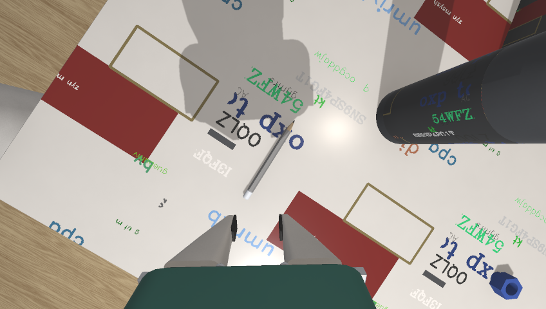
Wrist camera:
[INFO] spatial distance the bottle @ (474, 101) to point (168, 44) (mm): 277
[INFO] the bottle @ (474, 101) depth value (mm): 144
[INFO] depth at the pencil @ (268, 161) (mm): 247
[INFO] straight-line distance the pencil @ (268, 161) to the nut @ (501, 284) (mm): 324
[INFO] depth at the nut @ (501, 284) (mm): 271
